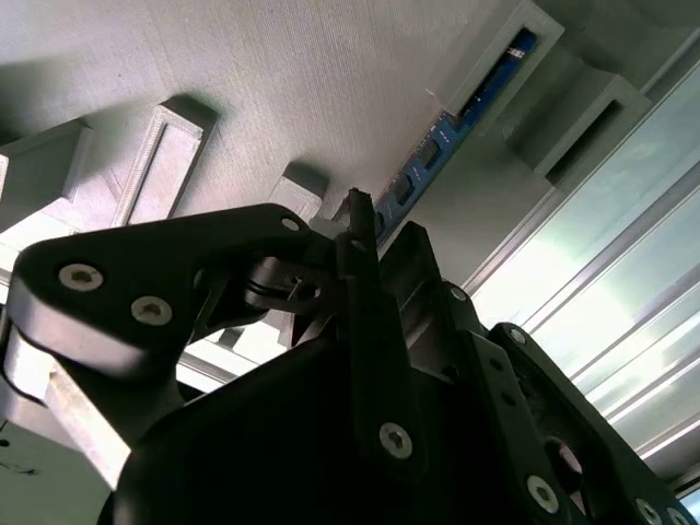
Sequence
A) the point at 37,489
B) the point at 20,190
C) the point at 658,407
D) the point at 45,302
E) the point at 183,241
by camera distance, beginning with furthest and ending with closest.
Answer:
1. the point at 37,489
2. the point at 658,407
3. the point at 20,190
4. the point at 183,241
5. the point at 45,302

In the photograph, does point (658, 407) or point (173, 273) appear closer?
point (173, 273)

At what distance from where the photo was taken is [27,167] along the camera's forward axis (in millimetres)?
138

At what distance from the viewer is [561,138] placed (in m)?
0.133

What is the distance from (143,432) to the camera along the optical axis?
6.2cm

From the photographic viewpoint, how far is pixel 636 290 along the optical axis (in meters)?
0.195

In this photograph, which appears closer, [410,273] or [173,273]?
[173,273]

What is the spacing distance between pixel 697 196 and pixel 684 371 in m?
0.100

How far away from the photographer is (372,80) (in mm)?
148

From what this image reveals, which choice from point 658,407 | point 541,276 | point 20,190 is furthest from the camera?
point 658,407

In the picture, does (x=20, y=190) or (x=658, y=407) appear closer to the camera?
(x=20, y=190)

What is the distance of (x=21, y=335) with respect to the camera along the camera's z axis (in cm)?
6.9

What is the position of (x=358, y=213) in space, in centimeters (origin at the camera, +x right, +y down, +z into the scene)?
(0.3, -1.4, 13.7)

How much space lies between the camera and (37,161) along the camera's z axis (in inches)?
5.58

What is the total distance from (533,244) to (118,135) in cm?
17.1

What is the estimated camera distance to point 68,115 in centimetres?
15.7

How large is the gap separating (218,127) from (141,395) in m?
0.114

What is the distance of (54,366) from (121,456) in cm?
2.0

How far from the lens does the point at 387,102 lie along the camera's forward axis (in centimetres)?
15.1

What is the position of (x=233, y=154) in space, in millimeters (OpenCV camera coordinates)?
(-43, -39, 162)

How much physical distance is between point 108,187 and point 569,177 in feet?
0.556

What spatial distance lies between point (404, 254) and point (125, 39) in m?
0.118

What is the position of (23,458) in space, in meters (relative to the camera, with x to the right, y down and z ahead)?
(-1.122, 0.690, 1.479)
